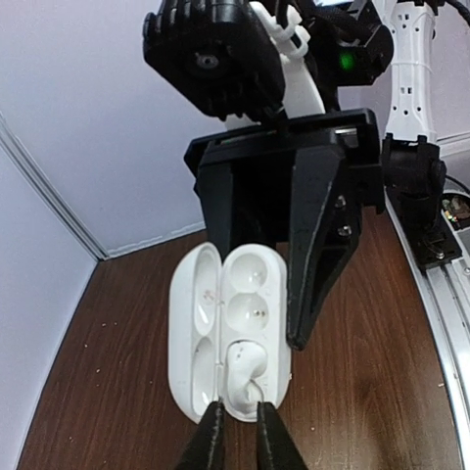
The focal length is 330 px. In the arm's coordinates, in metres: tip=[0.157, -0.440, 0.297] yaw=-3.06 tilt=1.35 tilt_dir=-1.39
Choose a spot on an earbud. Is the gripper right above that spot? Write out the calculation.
Earbud: pixel (247, 357)
Going straight down, the gripper lands: below the picture
Offset right in the picture ≈ 0.003 m
Offset up in the picture ≈ 0.020 m
Picture right, in the arm's axes = (cos(yaw), sin(yaw)) = (cos(-3.06), sin(-3.06)) = (-0.997, -0.082)
Picture up, in the arm's axes = (-sin(yaw), cos(yaw)) = (0.082, -0.997)
Move = offset right * picture right + offset up * picture up = 0.003 * (-0.997, -0.082) + 0.020 * (0.082, -0.997) = (-0.001, -0.020) m
New position = tip + move = (0.157, -0.440) + (-0.001, -0.020) = (0.156, -0.460) m
Length of the move = sqrt((-0.001)^2 + (-0.020)^2) = 0.02002 m
Lined up (within 0.02 m)? 0.02002 >= 0.02, so no
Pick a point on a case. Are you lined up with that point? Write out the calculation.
Case: pixel (227, 304)
Going straight down, the gripper lands: below the picture
Offset right in the picture ≈ -0.001 m
Offset up in the picture ≈ 0.038 m
Picture right, in the arm's axes = (cos(yaw), sin(yaw)) = (cos(-3.06), sin(-3.06)) = (-0.997, -0.082)
Picture up, in the arm's axes = (-sin(yaw), cos(yaw)) = (0.082, -0.997)
Move = offset right * picture right + offset up * picture up = -0.001 * (-0.997, -0.082) + 0.038 * (0.082, -0.997) = (0.004, -0.038) m
New position = tip + move = (0.157, -0.440) + (0.004, -0.038) = (0.161, -0.478) m
Length of the move = sqrt(0.004^2 + (-0.038)^2) = 0.038 m
Lined up (within 0.02 m)? 0.038 >= 0.02, so no
